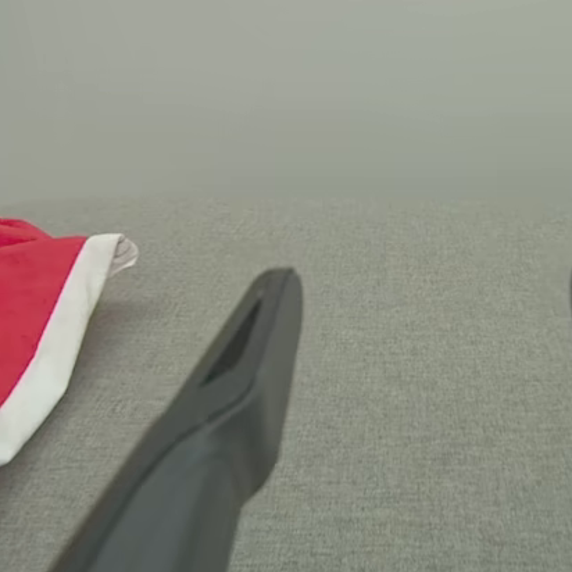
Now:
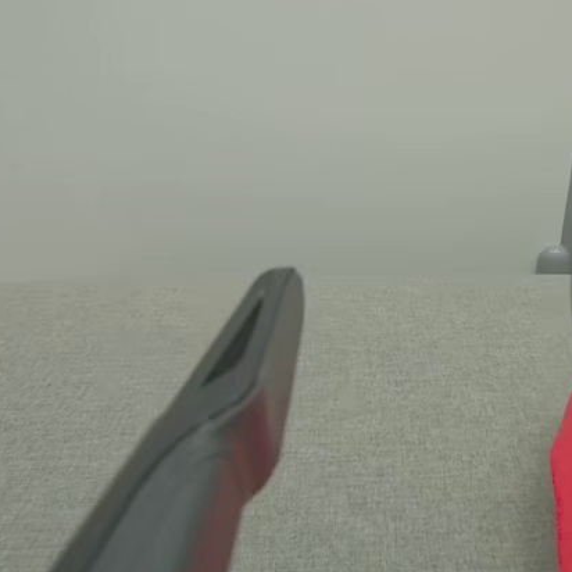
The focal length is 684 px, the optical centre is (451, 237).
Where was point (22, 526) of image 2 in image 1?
[89, 389]
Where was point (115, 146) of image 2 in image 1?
[167, 82]
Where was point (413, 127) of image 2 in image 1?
[454, 63]
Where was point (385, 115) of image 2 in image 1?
[427, 52]
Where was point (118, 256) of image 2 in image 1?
[171, 190]
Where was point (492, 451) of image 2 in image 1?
[522, 341]
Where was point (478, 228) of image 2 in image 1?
[517, 167]
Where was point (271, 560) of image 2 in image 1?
[313, 421]
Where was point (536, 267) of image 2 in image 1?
out of view
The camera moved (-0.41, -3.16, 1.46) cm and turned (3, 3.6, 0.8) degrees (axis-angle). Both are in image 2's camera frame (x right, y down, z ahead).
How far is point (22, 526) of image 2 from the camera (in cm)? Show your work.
In image 1: (89, 389)
Lens distortion: too large to triangulate
Depth ≈ 26.7 cm
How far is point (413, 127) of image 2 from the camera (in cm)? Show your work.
In image 1: (454, 63)
Lens distortion: small
Without the rotation = (454, 63) rotated by (-3, -3.6, -0.8) degrees = (409, 101)
Disparity in y = 101 − 127 = -26 px
Pixels from centre = 101 − 237 = -136 px
Depth = (focal length × move down − pixels from centre × move ahead) / disparity = (684 × (-3.16) − (-136) × 1.46) / (-26) = (-2161.44 − (-198.56)) / (-26) = -1962.88 / (-26) = 75.5 cm
